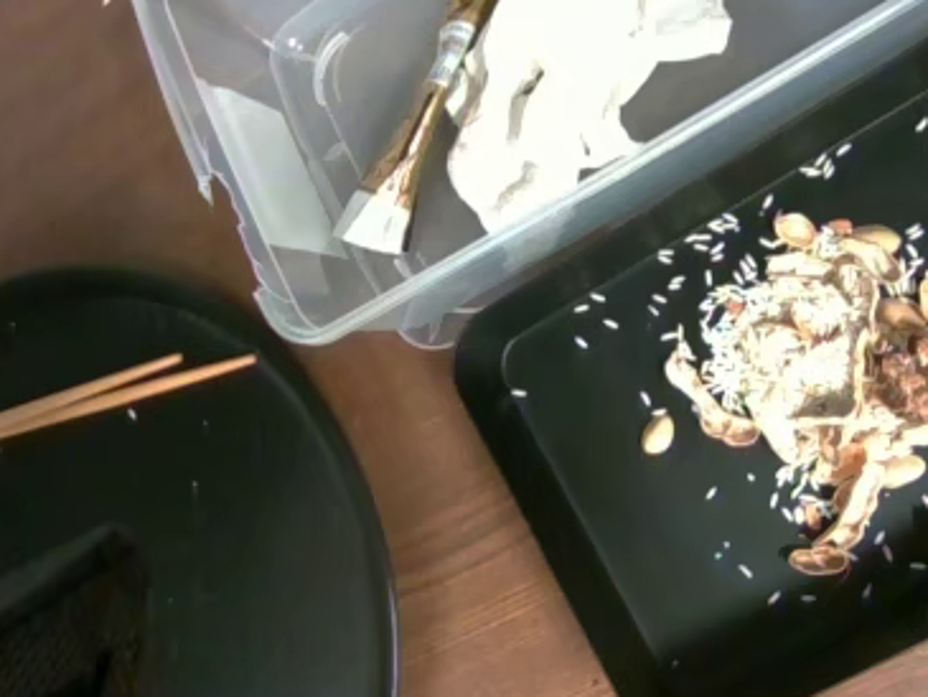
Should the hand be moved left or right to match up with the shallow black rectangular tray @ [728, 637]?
right
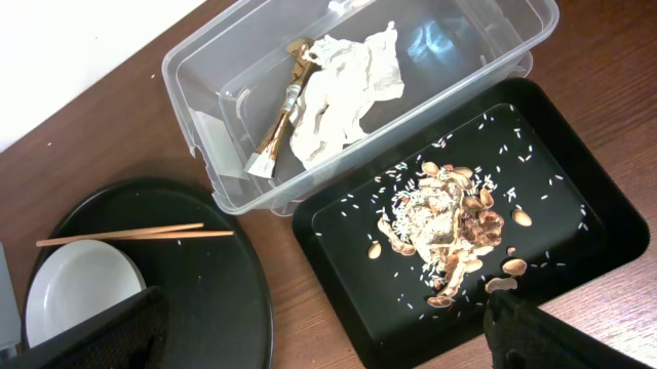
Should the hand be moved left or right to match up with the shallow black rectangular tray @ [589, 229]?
right
